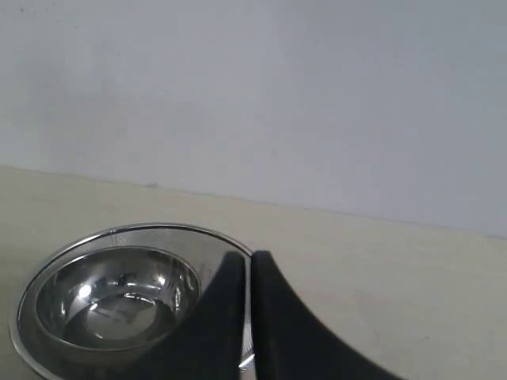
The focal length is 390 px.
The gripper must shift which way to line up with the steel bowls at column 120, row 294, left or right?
left

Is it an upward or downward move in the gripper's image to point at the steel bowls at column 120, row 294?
down

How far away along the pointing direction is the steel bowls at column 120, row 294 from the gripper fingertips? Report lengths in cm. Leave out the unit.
18.8

